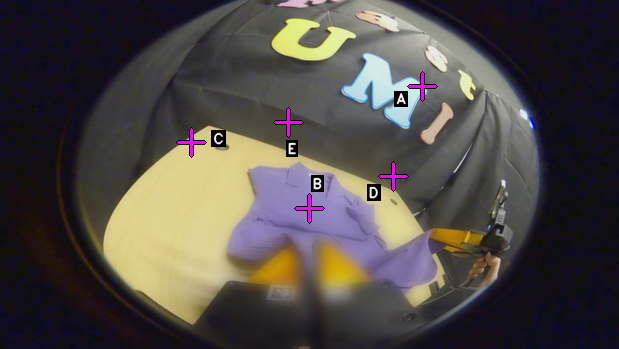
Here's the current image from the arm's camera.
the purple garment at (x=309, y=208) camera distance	42.2 centimeters.
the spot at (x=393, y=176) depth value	85.2 centimeters.
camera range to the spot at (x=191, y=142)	46.7 centimeters.
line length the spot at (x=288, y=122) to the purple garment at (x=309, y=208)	46.7 centimeters.
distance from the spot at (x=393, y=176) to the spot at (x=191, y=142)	107.0 centimeters.
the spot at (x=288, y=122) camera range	66.9 centimeters.
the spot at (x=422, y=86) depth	50.4 centimeters.
